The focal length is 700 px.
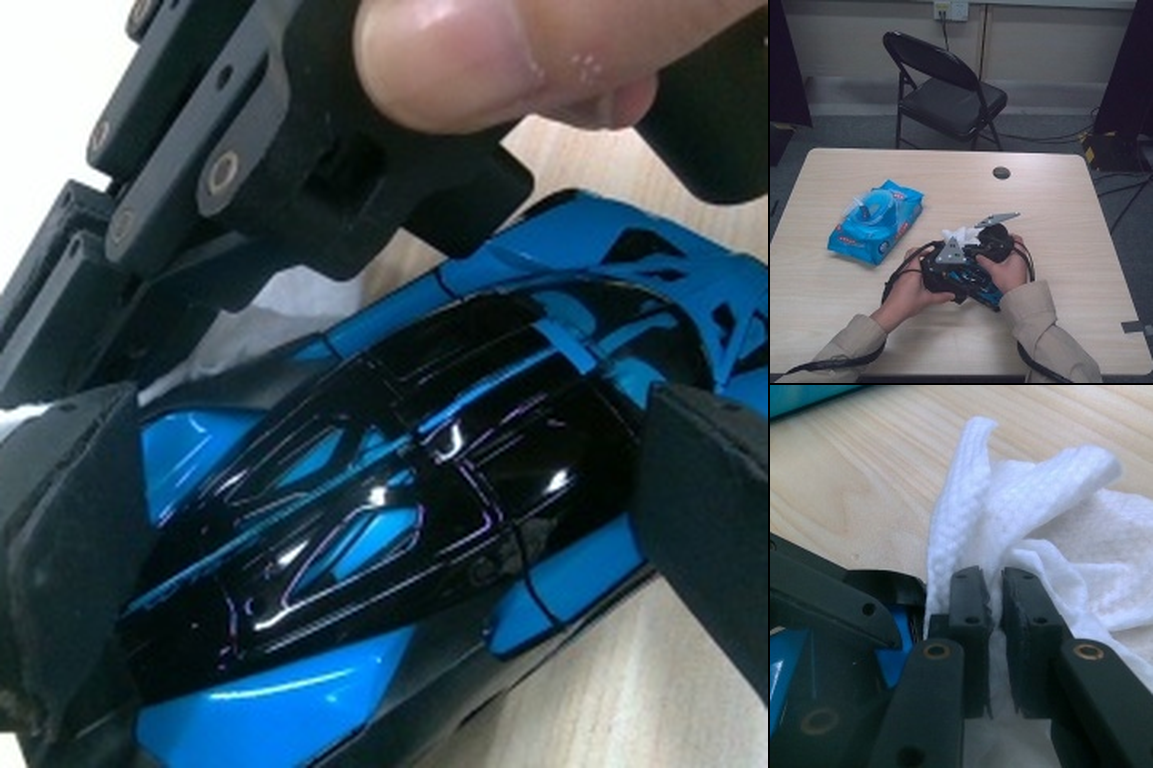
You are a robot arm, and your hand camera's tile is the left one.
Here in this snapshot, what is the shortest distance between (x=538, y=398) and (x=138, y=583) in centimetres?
5.7

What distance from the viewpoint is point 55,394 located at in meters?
0.099

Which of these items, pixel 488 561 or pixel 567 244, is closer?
pixel 488 561

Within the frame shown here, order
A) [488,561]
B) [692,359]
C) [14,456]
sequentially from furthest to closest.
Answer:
1. [692,359]
2. [488,561]
3. [14,456]

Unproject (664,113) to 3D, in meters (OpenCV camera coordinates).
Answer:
(0.046, -0.045, 0.120)

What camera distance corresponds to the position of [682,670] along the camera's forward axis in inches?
4.57

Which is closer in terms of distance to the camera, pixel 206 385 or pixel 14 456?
pixel 14 456

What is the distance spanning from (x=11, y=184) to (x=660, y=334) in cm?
15.3

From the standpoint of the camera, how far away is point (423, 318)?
0.108 meters

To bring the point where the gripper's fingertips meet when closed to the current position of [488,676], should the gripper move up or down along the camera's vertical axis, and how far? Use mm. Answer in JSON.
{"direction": "down", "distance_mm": 29}

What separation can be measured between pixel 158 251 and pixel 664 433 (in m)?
0.063

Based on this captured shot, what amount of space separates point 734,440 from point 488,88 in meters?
0.041

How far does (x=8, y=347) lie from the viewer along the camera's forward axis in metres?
0.100

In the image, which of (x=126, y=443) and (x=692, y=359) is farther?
(x=692, y=359)

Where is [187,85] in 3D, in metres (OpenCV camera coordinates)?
(-0.028, -0.043, 0.097)

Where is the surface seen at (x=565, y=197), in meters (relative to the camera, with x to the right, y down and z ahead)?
(0.034, -0.036, 0.136)

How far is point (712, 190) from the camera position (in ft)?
0.438

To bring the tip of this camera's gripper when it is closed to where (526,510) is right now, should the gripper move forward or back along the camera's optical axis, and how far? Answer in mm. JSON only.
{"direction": "back", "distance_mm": 23}

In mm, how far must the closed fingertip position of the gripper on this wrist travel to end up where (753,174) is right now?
81

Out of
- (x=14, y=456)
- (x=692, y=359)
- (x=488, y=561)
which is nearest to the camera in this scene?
(x=14, y=456)

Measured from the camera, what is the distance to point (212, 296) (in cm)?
9.1

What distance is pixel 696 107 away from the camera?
0.387ft

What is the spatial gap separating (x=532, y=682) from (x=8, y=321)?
10.0 cm

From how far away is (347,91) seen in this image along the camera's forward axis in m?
0.065

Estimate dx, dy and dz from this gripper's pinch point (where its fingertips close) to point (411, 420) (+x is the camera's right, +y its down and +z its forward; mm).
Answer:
(4, -3, -20)

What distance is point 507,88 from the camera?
58 mm
